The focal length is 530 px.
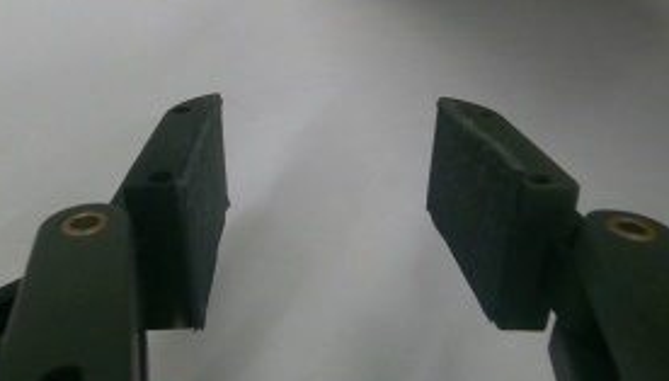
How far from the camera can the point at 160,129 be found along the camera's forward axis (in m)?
0.090

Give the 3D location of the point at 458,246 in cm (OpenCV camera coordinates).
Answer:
(2.2, 1.0, 9.6)

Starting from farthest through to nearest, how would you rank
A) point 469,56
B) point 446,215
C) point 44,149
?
point 469,56
point 44,149
point 446,215

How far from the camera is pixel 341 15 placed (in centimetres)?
17.2

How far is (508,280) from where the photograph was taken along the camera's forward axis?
0.268 ft

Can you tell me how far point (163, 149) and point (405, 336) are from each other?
75 millimetres

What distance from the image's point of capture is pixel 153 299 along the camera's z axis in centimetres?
7.9

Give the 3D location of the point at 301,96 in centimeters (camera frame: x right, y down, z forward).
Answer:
(-1.0, -2.8, 15.4)

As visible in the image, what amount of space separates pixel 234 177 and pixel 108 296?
0.080 metres

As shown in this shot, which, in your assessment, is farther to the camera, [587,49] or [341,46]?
[587,49]

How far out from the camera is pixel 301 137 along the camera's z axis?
0.147m

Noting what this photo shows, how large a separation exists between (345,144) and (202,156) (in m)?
0.066

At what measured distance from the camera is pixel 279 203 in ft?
0.450

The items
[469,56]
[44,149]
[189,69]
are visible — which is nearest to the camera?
[44,149]

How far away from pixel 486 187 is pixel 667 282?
0.028 meters

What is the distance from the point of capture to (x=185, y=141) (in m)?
0.086

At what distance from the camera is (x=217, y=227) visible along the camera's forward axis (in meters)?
0.101

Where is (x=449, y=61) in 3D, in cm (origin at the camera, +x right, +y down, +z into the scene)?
(3.7, -4.2, 17.2)

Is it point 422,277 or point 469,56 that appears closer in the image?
point 422,277

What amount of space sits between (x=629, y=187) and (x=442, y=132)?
3.50 inches

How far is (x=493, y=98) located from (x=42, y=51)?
0.450 ft

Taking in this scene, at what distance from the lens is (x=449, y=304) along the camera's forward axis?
134 millimetres

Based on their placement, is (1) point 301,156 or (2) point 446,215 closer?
(2) point 446,215
